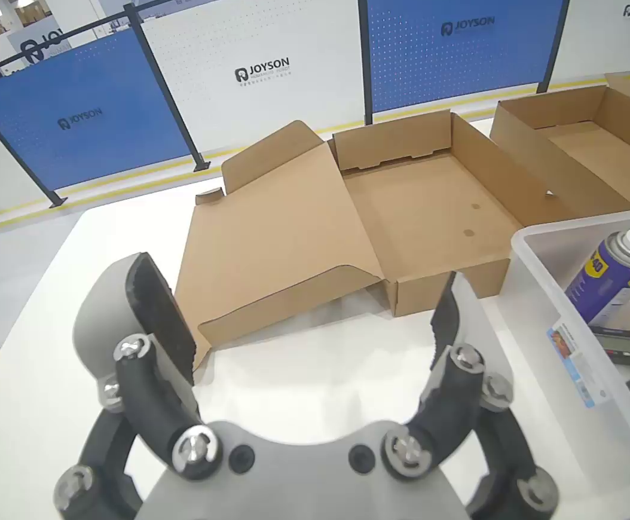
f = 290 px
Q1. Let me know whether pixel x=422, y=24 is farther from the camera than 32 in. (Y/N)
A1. Y

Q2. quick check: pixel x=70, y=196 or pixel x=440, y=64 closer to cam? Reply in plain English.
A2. It looks like pixel x=440, y=64 is nearer.

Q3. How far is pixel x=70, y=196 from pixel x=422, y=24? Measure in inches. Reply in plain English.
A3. The distance is about 132.5 in.

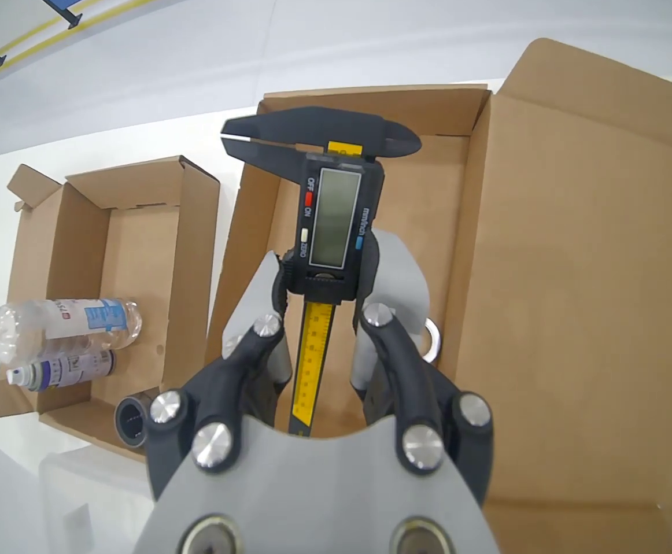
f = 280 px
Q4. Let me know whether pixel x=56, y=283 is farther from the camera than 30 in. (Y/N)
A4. N

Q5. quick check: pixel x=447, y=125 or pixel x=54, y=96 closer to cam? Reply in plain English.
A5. It looks like pixel x=447, y=125 is nearer.

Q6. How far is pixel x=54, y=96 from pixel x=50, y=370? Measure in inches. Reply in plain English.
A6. The distance is about 116.8 in.

